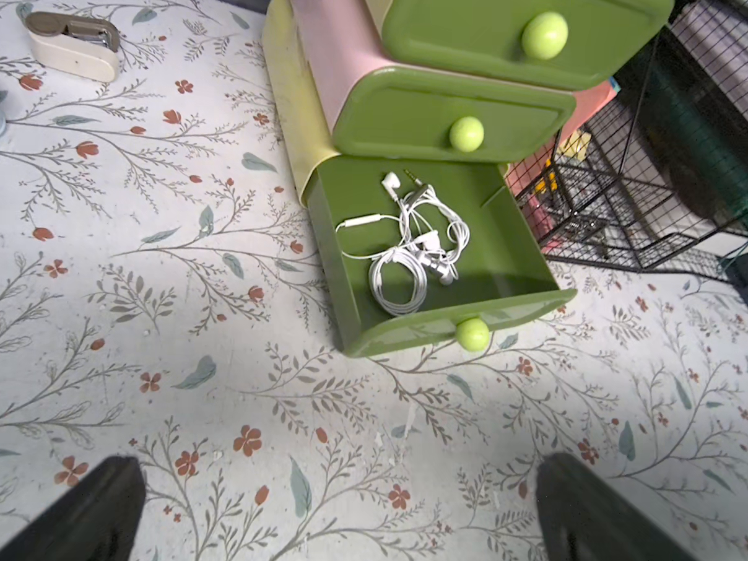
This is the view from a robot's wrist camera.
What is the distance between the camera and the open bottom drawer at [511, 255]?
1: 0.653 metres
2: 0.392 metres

2

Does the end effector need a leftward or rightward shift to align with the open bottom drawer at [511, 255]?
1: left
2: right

2

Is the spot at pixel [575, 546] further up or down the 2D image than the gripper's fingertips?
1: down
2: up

1

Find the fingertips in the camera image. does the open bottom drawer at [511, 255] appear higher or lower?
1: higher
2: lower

1

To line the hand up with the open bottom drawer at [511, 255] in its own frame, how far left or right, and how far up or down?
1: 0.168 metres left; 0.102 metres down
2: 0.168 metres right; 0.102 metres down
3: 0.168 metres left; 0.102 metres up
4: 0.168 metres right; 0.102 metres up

2

